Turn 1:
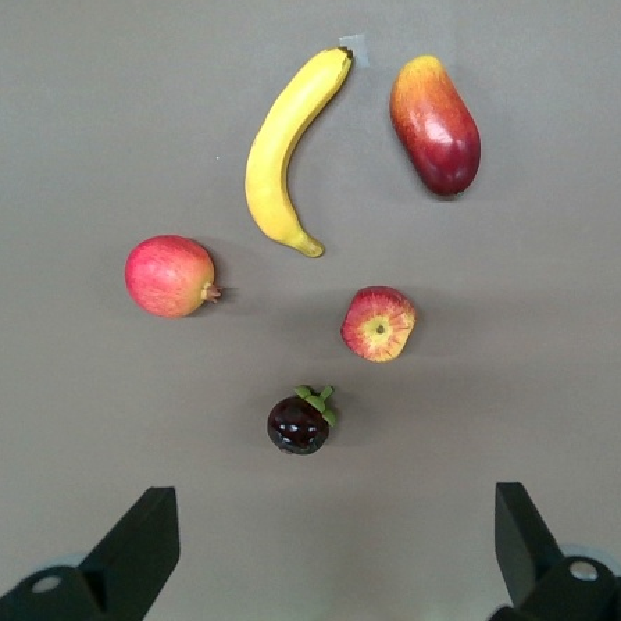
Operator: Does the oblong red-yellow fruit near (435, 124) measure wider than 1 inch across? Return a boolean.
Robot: true
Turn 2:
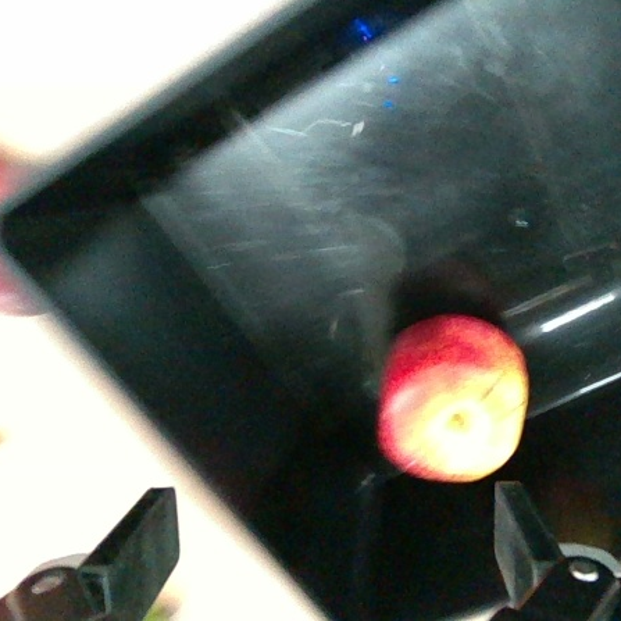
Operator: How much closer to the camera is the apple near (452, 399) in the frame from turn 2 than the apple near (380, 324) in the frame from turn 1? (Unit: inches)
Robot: 9.9 inches
